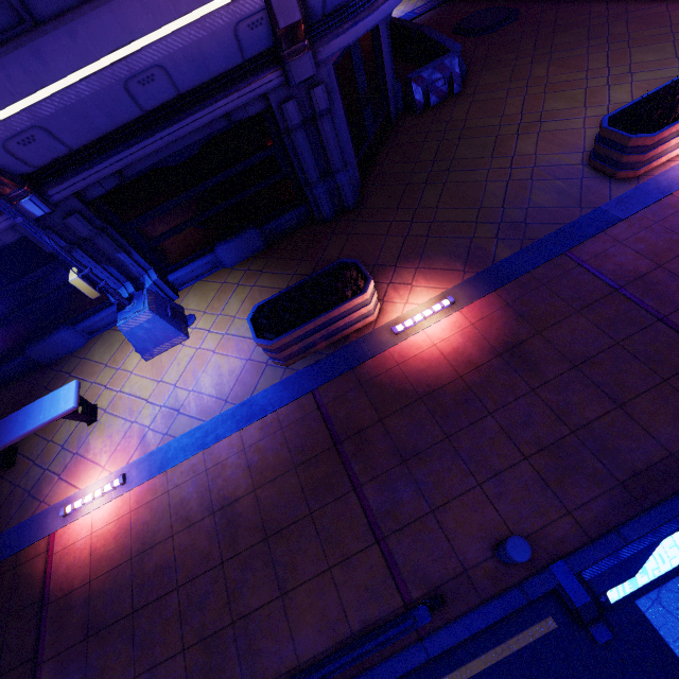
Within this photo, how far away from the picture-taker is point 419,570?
4.08 meters

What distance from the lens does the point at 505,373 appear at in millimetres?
5074

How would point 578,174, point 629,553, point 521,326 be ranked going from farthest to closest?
point 578,174 → point 521,326 → point 629,553

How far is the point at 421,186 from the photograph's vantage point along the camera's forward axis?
799 cm

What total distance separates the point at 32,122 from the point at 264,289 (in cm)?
427

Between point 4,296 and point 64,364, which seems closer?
point 4,296

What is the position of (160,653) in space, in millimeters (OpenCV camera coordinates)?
(-2293, 4022, 4355)

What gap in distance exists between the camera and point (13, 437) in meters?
6.15

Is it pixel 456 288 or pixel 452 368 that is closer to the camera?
pixel 452 368

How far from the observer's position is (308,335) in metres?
5.79

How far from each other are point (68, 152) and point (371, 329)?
18.0 ft

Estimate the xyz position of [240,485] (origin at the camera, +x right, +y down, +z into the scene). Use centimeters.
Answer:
(-154, 226, 527)

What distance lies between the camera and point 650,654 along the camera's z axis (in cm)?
337

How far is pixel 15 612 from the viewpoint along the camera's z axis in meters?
5.16

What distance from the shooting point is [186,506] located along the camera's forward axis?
5328 millimetres

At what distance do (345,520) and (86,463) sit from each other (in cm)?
508

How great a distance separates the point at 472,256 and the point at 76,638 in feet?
28.2

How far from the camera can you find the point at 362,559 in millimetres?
4301

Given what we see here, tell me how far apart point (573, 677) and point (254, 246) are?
860 centimetres

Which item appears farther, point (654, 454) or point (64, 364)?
point (64, 364)

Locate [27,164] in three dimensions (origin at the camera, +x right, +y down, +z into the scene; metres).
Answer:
(-4.54, -2.54, 4.94)

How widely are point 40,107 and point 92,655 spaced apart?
7316mm

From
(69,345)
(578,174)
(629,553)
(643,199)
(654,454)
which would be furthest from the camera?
(69,345)
